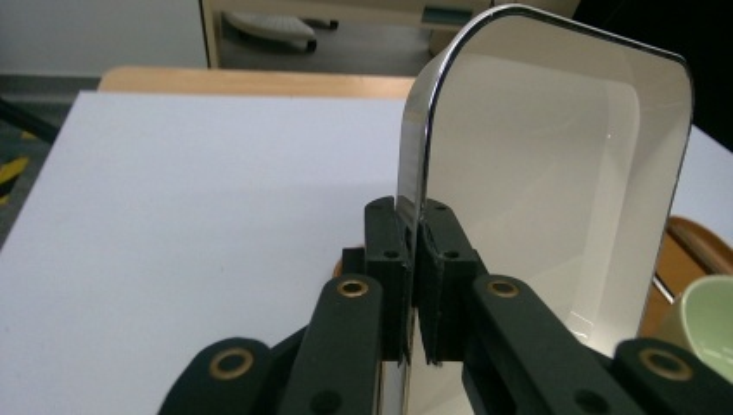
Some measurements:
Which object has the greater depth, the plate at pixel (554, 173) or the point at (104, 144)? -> point at (104, 144)
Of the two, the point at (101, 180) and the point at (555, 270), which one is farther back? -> point at (101, 180)
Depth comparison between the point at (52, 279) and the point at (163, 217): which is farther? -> point at (163, 217)
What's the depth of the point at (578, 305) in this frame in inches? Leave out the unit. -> 7.6
